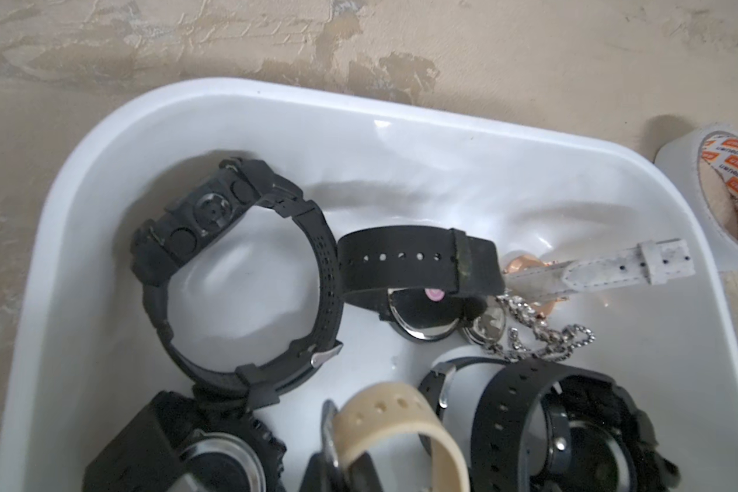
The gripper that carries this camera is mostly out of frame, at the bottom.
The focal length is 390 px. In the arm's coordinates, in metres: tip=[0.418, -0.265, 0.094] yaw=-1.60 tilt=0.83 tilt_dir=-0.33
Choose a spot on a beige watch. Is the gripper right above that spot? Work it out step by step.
Beige watch: at (443, 452)
Spot straight below the gripper: (342, 467)
Offset right in the image ≈ 0.031 m
Offset up in the image ≈ 0.001 m
Image right, in the arm's axes = (cos(yaw), sin(yaw)) = (cos(-1.60), sin(-1.60)) = (-0.029, -1.000)
Image up, in the arm's axes = (-sin(yaw), cos(yaw)) = (1.000, -0.029)
Move = offset right × image right + offset up × image up = 0.031 × (-0.029, -1.000) + 0.001 × (1.000, -0.029) = (0.000, -0.031) m
Goal = tip + move = (0.418, -0.265) + (0.000, -0.031) = (0.418, -0.296) m
Length of the move = √(0.000² + (-0.031)²) = 0.031 m
Lined up (within 0.02 m)? 0.031 ≥ 0.02, so no
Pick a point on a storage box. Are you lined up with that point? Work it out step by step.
Storage box: at (224, 87)
Spot straight below the gripper: (342, 467)
Offset right in the image ≈ -0.035 m
Offset up in the image ≈ 0.094 m
Image right, in the arm's axes = (cos(yaw), sin(yaw)) = (cos(-1.60), sin(-1.60)) = (-0.029, -1.000)
Image up, in the arm's axes = (-sin(yaw), cos(yaw)) = (1.000, -0.029)
Move = offset right × image right + offset up × image up = -0.035 × (-0.029, -1.000) + 0.094 × (1.000, -0.029) = (0.095, 0.032) m
Goal = tip + move = (0.418, -0.265) + (0.095, 0.032) = (0.513, -0.233) m
Length of the move = √(0.095² + 0.032²) = 0.100 m
Lined up (within 0.02 m)? 0.100 ≥ 0.02, so no
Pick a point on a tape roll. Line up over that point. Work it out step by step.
Tape roll: at (727, 196)
Spot straight below the gripper: (342, 467)
Offset right in the image ≈ 0.313 m
Offset up in the image ≈ 0.135 m
Image right, in the arm's axes = (cos(yaw), sin(yaw)) = (cos(-1.60), sin(-1.60)) = (-0.029, -1.000)
Image up, in the arm's axes = (-sin(yaw), cos(yaw)) = (1.000, -0.029)
Move = offset right × image right + offset up × image up = 0.313 × (-0.029, -1.000) + 0.135 × (1.000, -0.029) = (0.126, -0.317) m
Goal = tip + move = (0.418, -0.265) + (0.126, -0.317) = (0.544, -0.582) m
Length of the move = √(0.126² + (-0.317)²) = 0.341 m
Already lined up (within 0.02 m)? 0.341 ≥ 0.02, so no
